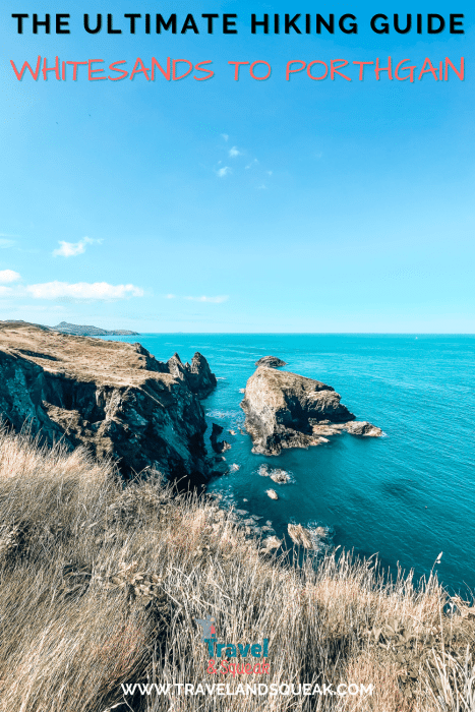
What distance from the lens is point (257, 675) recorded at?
12.1ft

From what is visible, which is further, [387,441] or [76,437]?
[387,441]

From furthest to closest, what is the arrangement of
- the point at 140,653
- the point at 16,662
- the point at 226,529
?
the point at 226,529 > the point at 140,653 > the point at 16,662

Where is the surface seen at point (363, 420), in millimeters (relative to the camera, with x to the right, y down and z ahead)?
(27267, 13963, 58594)

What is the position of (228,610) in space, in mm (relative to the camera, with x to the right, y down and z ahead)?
(-160, 4465, 4750)

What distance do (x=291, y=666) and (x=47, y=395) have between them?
31.6m

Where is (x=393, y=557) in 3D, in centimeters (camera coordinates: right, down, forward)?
(1435, 1862, 2500)

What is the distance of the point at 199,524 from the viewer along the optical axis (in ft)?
27.1

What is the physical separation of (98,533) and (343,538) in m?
27.8

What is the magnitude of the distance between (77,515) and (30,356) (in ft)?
119

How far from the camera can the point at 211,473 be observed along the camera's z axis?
3631cm

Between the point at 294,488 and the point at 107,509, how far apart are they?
103 feet

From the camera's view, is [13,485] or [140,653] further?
[13,485]

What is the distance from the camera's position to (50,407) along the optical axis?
26.8 metres

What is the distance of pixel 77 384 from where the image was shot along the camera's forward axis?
30.7 m

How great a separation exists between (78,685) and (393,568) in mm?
29778

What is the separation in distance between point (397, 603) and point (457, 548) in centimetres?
3048

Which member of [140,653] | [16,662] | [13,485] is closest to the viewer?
[16,662]

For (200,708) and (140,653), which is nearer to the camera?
(200,708)

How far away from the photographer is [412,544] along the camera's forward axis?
2661 centimetres

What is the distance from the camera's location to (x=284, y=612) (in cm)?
477

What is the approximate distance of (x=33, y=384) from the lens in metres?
24.2

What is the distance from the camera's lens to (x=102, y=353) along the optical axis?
159ft
